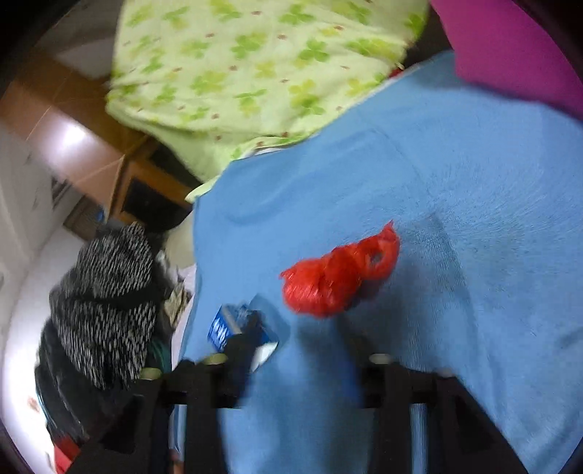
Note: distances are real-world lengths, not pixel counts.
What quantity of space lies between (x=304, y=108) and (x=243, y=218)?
373 mm

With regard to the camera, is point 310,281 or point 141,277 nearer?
point 310,281

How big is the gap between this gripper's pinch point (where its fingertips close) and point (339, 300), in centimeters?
5.5

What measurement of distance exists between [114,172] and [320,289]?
992 mm

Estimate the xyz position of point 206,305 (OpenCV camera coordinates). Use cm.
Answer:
(-18.3, 9.9, 43.2)

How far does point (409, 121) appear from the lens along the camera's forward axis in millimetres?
240

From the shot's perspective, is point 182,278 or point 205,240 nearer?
point 205,240

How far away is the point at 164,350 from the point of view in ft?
1.629

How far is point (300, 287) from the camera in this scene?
186mm

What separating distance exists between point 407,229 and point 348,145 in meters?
0.203

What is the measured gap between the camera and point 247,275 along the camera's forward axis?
357mm

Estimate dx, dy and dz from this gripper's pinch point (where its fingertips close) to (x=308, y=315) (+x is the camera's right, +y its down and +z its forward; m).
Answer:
(0.012, 0.023, 0.095)

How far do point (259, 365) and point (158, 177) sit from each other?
84.0cm

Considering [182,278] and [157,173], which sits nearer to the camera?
[182,278]

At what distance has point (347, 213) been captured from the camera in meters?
0.253

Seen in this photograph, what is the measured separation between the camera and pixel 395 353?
0.141m

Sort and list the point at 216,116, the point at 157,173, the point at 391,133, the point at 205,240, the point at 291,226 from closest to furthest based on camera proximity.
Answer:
the point at 391,133
the point at 291,226
the point at 205,240
the point at 216,116
the point at 157,173

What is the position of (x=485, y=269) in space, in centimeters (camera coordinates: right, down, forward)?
(13.1, 0.8, 11.3)

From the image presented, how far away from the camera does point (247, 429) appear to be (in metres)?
0.201

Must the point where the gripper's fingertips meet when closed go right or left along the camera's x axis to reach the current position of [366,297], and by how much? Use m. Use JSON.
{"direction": "right", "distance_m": 0.060}

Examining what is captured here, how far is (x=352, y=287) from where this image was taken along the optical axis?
0.172 m

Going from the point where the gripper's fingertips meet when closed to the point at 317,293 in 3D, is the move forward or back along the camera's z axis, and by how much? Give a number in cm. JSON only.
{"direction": "forward", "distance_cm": 4.5}

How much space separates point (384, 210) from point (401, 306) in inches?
3.99

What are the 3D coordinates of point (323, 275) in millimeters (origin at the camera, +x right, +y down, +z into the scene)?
(22, 14, 172)

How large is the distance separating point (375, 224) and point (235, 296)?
24.8 centimetres

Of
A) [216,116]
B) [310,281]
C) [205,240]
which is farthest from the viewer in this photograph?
[216,116]

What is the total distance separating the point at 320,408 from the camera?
160mm
